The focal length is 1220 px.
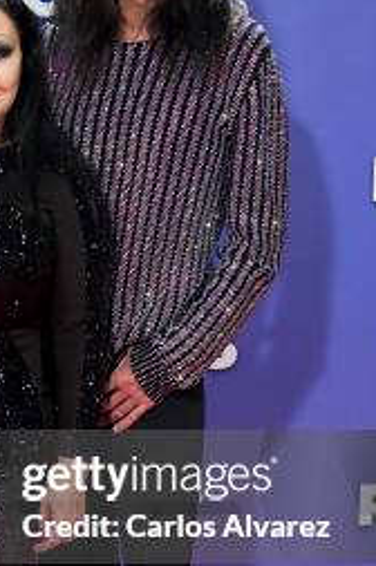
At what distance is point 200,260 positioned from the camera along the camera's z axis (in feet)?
6.76

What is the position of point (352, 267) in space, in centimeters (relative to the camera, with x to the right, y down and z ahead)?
(36, -3, 270)

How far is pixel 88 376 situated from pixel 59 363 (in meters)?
0.06

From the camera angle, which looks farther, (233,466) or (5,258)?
(233,466)

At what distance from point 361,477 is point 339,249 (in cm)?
53

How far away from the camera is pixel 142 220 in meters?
2.04

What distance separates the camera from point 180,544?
2054mm

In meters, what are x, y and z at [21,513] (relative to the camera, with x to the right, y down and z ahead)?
(-0.27, 0.37, 1.97)

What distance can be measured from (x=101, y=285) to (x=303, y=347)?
0.82 meters

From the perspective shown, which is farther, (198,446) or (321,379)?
(321,379)

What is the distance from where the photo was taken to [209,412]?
2650 millimetres

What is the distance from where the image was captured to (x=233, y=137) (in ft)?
6.68

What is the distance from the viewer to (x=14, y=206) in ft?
6.28

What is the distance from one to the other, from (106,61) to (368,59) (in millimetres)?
780

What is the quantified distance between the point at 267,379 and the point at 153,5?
0.92 metres

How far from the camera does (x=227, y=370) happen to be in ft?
8.66

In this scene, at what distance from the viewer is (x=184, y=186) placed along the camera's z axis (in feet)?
6.69

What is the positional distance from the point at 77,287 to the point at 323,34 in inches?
38.1

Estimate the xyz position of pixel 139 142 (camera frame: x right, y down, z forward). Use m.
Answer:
(-0.08, -0.24, 2.04)

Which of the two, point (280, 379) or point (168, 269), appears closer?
point (168, 269)

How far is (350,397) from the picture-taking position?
273 centimetres
